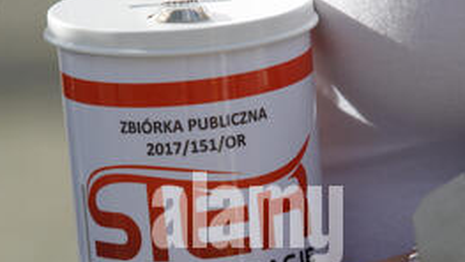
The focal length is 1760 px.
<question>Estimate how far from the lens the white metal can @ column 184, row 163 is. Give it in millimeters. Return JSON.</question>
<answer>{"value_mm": 723}</answer>
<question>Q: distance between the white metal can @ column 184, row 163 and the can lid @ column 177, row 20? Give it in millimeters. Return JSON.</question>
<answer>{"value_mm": 60}</answer>
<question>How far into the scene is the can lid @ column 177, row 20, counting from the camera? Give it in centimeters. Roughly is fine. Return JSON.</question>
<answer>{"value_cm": 73}</answer>
